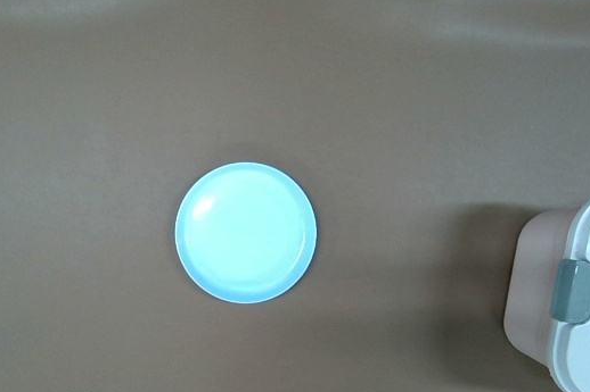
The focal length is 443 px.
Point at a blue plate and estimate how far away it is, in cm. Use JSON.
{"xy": [246, 233], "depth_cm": 59.5}
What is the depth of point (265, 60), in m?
0.584
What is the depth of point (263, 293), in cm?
59.4
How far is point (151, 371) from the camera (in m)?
0.612
